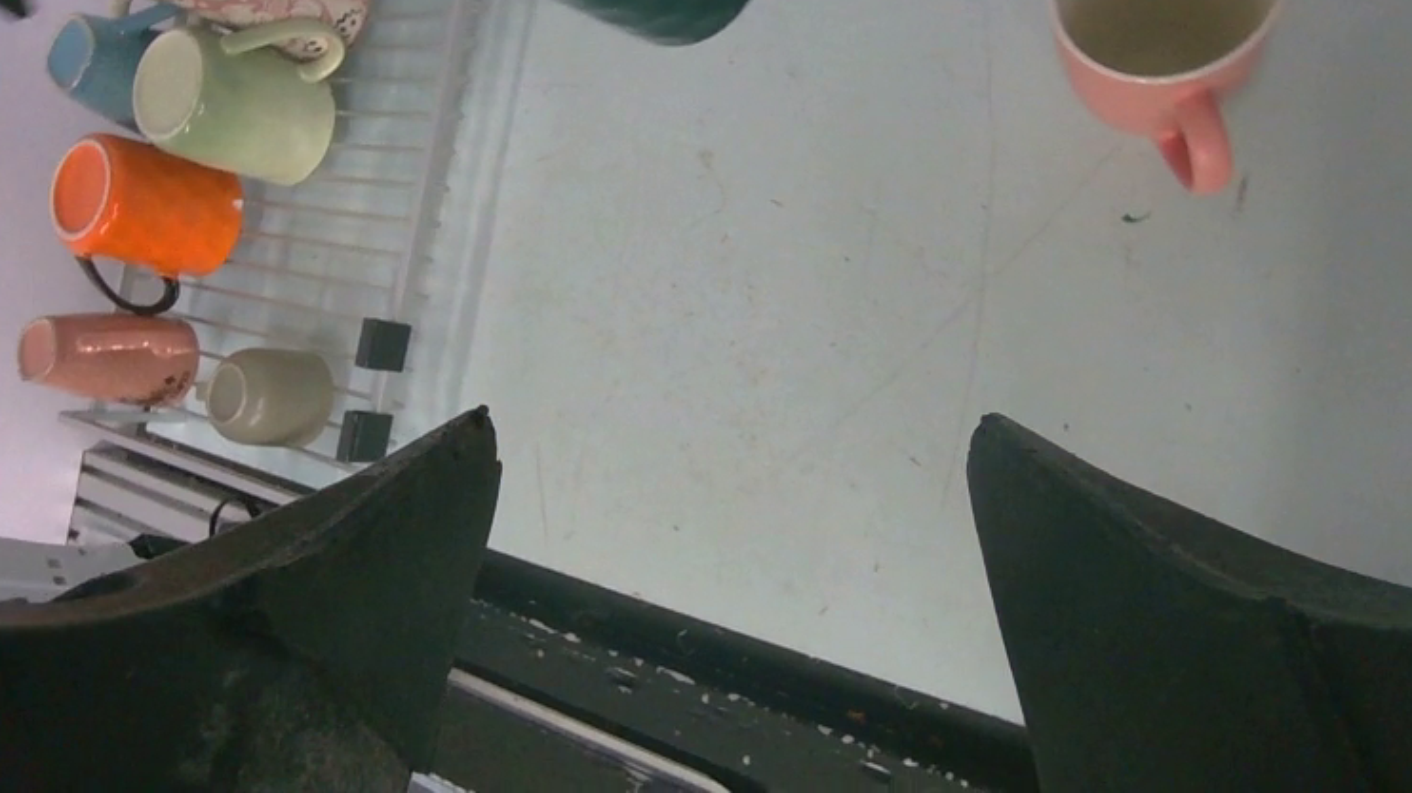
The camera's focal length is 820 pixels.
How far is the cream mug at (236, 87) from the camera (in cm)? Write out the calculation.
True size ~ 9.0 cm
Edge pixels: (224, 168), (245, 29)
Apparent size = sqrt((245 - 224)**2 + (168 - 29)**2) = 141 px
Distance from the camera = focal length * true size / apparent size = 820 * 9.0 / 141 = 52.3 cm
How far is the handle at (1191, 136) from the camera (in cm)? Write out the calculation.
True size ~ 3.6 cm
Edge pixels: (1180, 105), (1212, 193)
Apparent size = sqrt((1212 - 1180)**2 + (193 - 105)**2) = 94 px
Distance from the camera = focal length * true size / apparent size = 820 * 3.6 / 94 = 31.4 cm
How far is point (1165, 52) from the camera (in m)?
0.392
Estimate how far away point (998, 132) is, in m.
0.425
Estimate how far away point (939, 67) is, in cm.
44.2
